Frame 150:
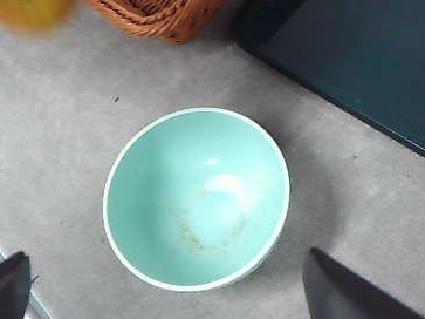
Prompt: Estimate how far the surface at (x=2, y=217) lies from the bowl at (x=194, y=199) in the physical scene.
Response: 6.5 inches

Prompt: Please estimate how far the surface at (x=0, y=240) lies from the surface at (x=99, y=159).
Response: 4.0 inches

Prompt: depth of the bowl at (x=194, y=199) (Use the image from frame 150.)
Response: 15.0 inches

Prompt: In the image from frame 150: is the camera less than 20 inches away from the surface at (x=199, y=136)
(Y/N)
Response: Y

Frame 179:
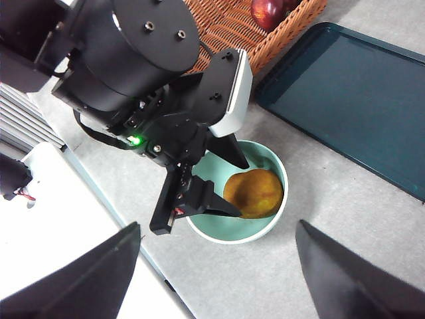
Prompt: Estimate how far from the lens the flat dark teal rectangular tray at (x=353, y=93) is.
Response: 15.0 inches

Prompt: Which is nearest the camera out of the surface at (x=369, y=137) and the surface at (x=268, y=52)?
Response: the surface at (x=369, y=137)

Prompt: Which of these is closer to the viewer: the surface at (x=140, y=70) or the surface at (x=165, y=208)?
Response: the surface at (x=140, y=70)

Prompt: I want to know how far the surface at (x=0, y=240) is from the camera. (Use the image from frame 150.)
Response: 16.2 inches

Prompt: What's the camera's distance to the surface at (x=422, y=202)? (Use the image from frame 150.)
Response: 13.5 inches

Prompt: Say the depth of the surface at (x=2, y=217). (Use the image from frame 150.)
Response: 16.6 inches

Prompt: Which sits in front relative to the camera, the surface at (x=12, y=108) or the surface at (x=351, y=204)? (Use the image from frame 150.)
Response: the surface at (x=351, y=204)

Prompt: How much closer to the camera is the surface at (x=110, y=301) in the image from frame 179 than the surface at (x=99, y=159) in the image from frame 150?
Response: 12.8 inches

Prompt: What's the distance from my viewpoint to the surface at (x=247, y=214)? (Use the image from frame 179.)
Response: 12.6 inches

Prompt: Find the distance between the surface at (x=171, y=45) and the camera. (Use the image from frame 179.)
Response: 7.0 inches

